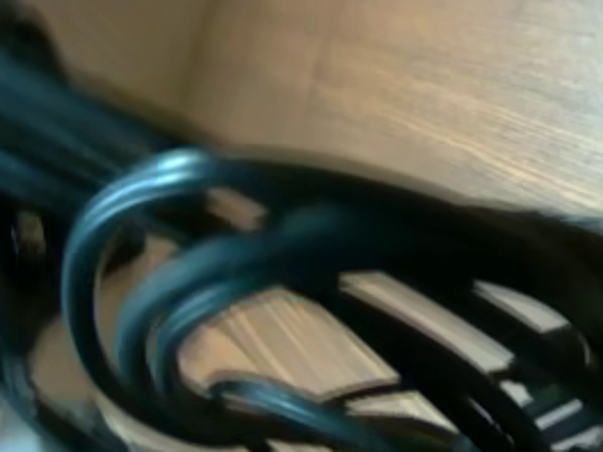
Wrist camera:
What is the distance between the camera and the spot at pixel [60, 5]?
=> Its depth is about 75.2 centimeters.
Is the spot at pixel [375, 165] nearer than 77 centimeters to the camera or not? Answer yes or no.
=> yes
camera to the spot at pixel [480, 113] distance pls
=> 42.0 centimeters.
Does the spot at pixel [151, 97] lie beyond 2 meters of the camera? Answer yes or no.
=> no
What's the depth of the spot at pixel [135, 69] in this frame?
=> 79.9 centimeters.
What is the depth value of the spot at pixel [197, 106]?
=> 79.1 centimeters.
